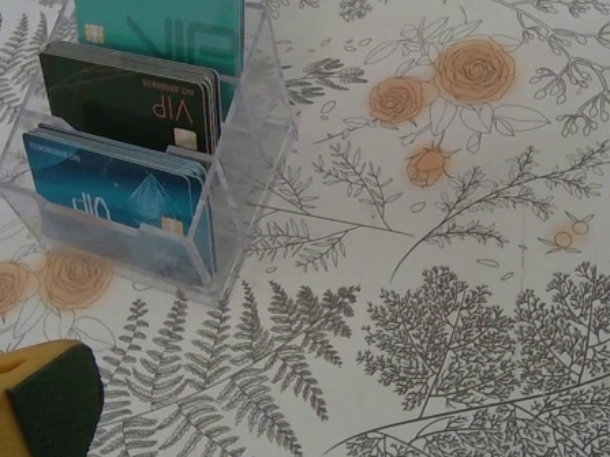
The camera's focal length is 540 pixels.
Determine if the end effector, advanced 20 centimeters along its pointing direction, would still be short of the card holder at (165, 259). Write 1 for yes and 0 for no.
0

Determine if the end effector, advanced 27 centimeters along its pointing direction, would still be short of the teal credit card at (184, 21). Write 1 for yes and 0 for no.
0

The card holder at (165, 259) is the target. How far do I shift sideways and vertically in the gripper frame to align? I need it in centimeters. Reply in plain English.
The alignment correction needed for the card holder at (165, 259) in gripper coordinates is 8.2 centimeters left and 5.8 centimeters down.

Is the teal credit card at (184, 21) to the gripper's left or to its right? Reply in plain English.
With respect to the fingers, the teal credit card at (184, 21) is located on the left.

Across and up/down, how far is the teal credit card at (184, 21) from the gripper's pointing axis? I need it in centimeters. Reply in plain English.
In the end effector's frame, pointing the fingers straight at the teal credit card at (184, 21) calls for a shift of 7.7 centimeters left and 2.8 centimeters up.

